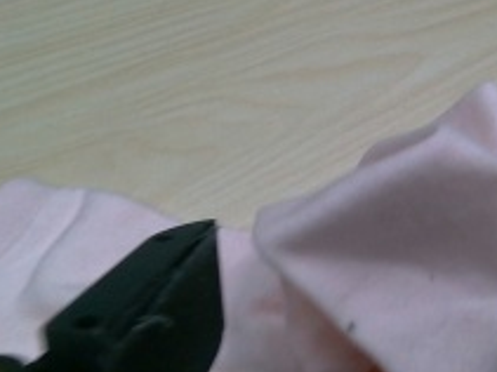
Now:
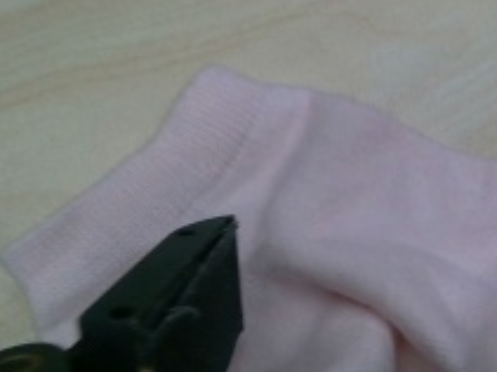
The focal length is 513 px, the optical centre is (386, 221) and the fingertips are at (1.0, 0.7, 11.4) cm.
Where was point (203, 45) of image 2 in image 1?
[26, 164]
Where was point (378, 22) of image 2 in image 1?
[155, 144]
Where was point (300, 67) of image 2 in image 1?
[93, 176]
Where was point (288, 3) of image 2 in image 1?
[93, 133]
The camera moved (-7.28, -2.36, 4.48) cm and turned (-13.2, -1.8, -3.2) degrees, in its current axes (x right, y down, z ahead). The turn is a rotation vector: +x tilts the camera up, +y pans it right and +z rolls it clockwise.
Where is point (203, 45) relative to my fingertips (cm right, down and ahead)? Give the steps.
Match in image 1: (26, 164)
Lens distortion: small
Corrected for the turn = (26, 164) rotated by (13.2, 1.8, 3.2) degrees = (37, 21)
Parallax in x = 37 - 203 = -166 px
Pixels from centre = 37 - 386 = -349 px
Depth = (focal length × move right - pixels from centre × move ahead) / parallax = (513 × (-7.28) - (-349) × 4.48) / (-166) = (-3734.64 - (-1563.52)) / (-166) = -2171.12 / (-166) = 13.1 cm
Right of the camera = (x - centre x) × depth / focal length = (203 - 386) × 13.1 / 513 = -4.7 cm
Down from the camera = (y - centre y) × depth / focal length = (45 - 221) × 13.1 / 513 = -4.5 cm
Offset = (right, down, depth) - fingertips = (-4.7, -4.5, 13.1) - (1.0, 0.7, 11.4) = (-5.7, -5.2, 1.7) cm
Between the fingers? no
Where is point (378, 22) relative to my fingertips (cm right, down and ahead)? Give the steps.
Match in image 1: (155, 144)
Lens distortion: small
Corrected for the turn = (155, 144) rotated by (13.2, 1.8, 3.2) degrees = (168, 5)
Parallax in x = 168 - 378 = -210 px
Pixels from centre = 168 - 386 = -218 px
Depth = (focal length × move right - pixels from centre × move ahead) / parallax = (513 × (-7.28) - (-218) × 4.48) / (-210) = (-3734.64 - (-976.64)) / (-210) = -2758 / (-210) = 13.1 cm
Right of the camera = (x - centre x) × depth / focal length = (378 - 386) × 13.1 / 513 = -0.2 cm
Down from the camera = (y - centre y) × depth / focal length = (22 - 221) × 13.1 / 513 = -5.1 cm
Offset = (right, down, depth) - fingertips = (-0.2, -5.1, 13.1) - (1.0, 0.7, 11.4) = (-1.2, -5.8, 1.7) cm
Between the fingers? no
